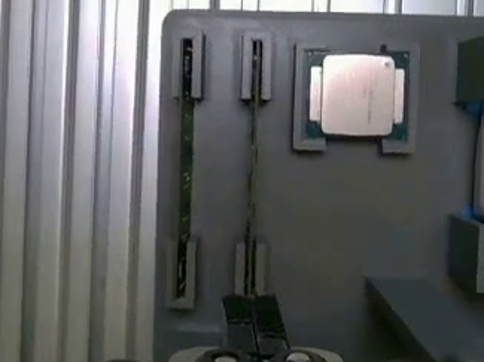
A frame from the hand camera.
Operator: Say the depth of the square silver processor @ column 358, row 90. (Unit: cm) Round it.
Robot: 30
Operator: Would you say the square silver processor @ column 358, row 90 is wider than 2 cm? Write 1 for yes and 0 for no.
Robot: 1
